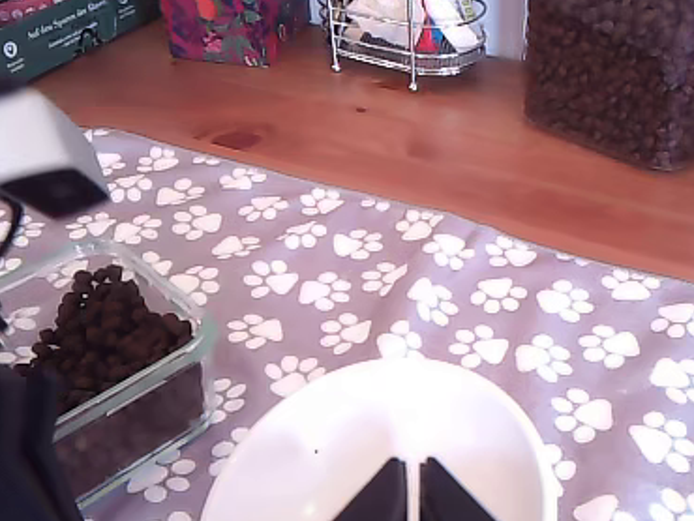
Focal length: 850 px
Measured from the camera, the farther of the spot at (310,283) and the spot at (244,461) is the spot at (310,283).
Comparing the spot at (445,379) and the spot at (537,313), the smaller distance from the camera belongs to the spot at (445,379).
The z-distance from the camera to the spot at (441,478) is 4.7 inches.
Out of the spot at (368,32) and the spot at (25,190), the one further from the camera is the spot at (368,32).
